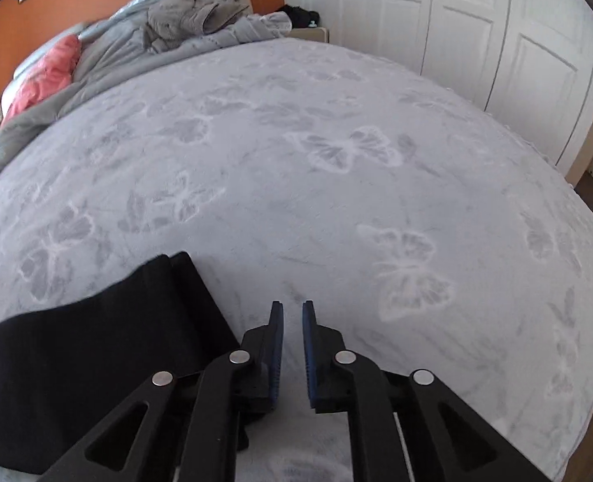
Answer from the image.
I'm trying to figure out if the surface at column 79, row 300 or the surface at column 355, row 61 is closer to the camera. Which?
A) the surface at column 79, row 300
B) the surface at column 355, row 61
A)
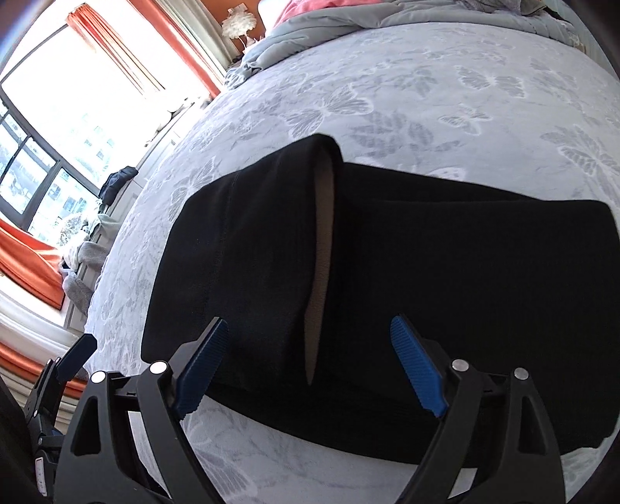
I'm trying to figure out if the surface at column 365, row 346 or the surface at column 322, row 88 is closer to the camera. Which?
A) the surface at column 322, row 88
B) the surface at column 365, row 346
B)
